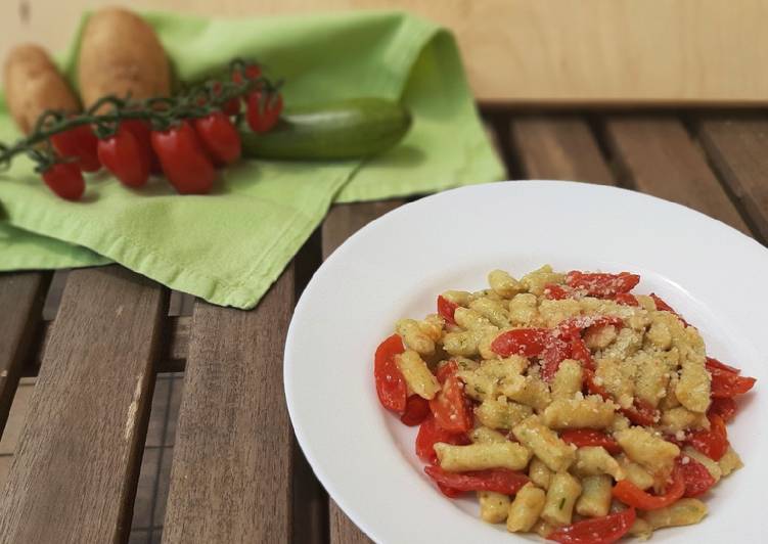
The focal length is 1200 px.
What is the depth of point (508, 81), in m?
0.79
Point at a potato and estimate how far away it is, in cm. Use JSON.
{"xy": [121, 58], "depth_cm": 73.0}
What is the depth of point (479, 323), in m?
0.56
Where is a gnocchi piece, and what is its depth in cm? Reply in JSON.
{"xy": [482, 456], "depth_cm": 51.1}
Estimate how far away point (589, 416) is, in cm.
51.7
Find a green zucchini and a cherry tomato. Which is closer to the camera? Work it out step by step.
Green zucchini: pixel (331, 131), depth ≈ 71.7 cm
Cherry tomato: pixel (480, 480), depth ≈ 51.3 cm
Compare the depths: 51.3 < 71.7
Closer to the camera: cherry tomato
